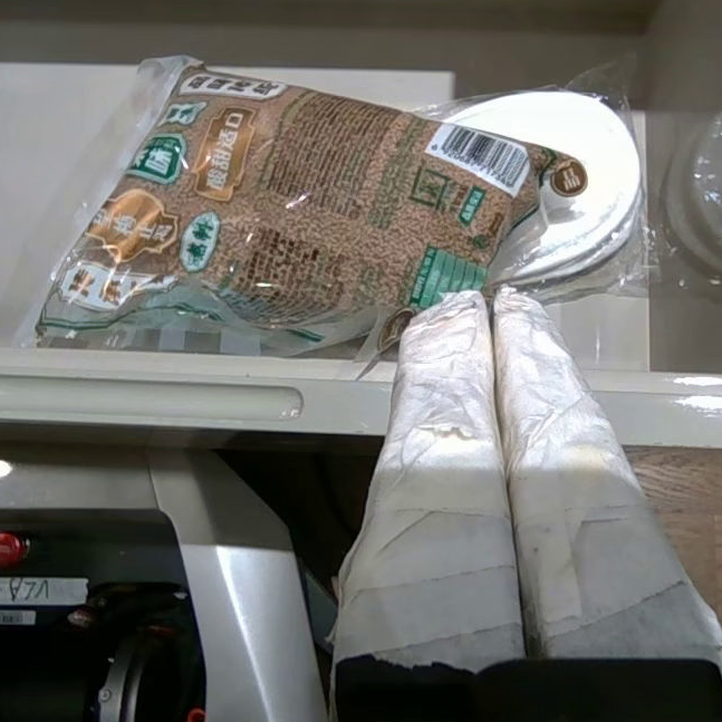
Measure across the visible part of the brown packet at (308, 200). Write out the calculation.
Real size ≈ 12.8 cm
Endpoints: (279, 328), (333, 96)
Size in pixels = √((333 - 279)² + (328 - 96)²) = 238 px
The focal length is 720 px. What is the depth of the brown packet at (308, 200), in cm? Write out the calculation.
Depth = focal length × real size / size in pixels = 720 × 12.8 / 238 = 38.7 cm
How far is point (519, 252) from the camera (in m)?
0.389
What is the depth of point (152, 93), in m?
0.472
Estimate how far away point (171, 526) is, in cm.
57.4
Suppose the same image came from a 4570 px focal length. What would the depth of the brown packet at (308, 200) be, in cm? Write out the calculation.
Depth = focal length × real size / size in pixels = 4570 × 12.8 / 238 = 245.8 cm
